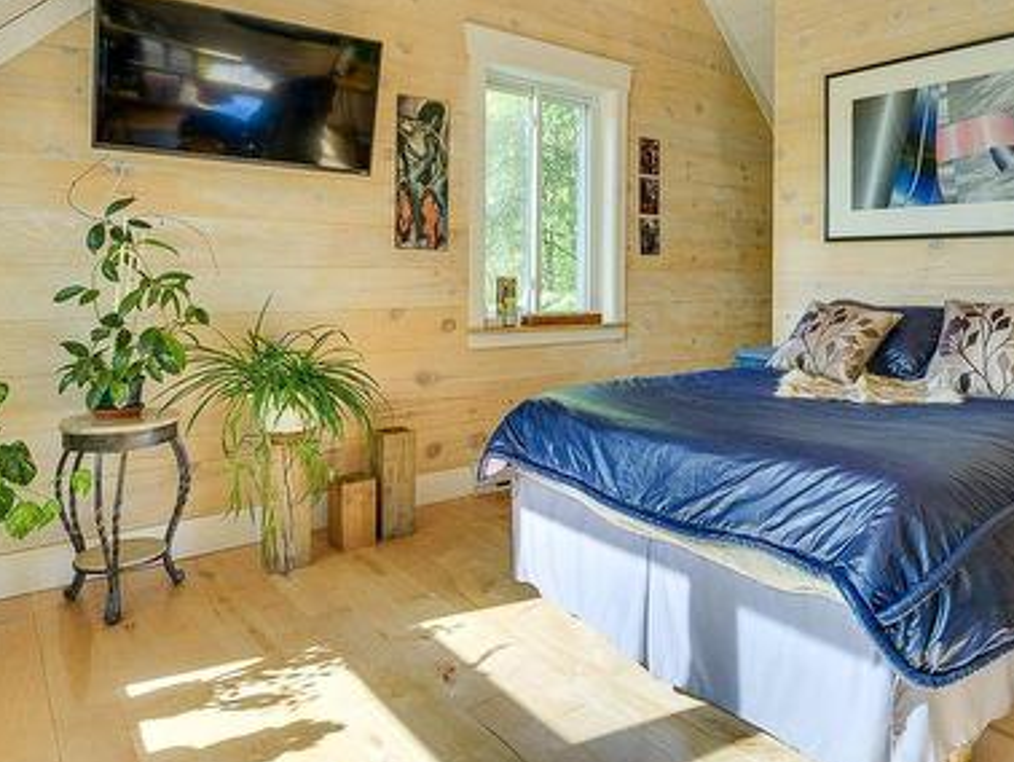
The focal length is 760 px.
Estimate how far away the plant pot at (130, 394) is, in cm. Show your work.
Endpoints: (90, 409), (144, 409)
Real span ≈ 18.6 cm
Span in the image = 144 − 90 = 54 px
Depth = focal length × real span / span in the image = 760 × 18.6 / 54 = 261.8 cm
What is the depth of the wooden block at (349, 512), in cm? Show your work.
Endpoints: (352, 473), (352, 550)
Real span ≈ 32.6 cm
Span in the image = 550 − 473 = 77 px
Depth = focal length × real span / span in the image = 760 × 32.6 / 77 = 321.8 cm
